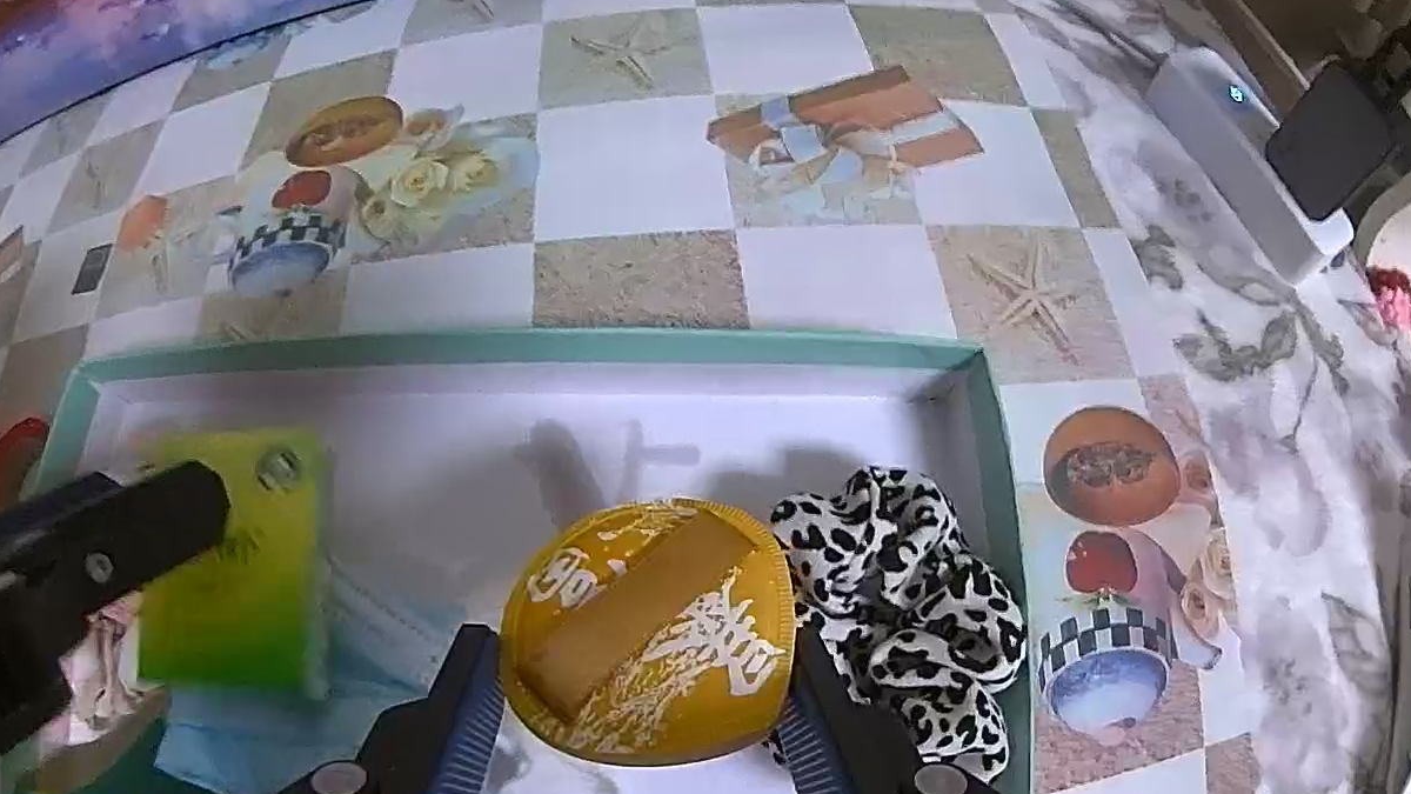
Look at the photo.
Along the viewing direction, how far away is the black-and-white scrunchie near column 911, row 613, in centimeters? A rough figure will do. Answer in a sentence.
The estimated depth of the black-and-white scrunchie near column 911, row 613 from the camera is 15 cm.
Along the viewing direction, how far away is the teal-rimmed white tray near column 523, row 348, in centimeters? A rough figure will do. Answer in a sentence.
The estimated depth of the teal-rimmed white tray near column 523, row 348 from the camera is 19 cm.
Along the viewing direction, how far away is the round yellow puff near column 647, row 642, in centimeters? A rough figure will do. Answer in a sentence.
The estimated depth of the round yellow puff near column 647, row 642 from the camera is 11 cm.
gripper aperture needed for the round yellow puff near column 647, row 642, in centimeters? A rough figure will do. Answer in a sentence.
The round yellow puff near column 647, row 642 is roughly 5 cm across.
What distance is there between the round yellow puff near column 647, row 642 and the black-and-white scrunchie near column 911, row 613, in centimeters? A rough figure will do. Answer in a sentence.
A string stretched from the round yellow puff near column 647, row 642 to the black-and-white scrunchie near column 911, row 613 would measure 8 cm.
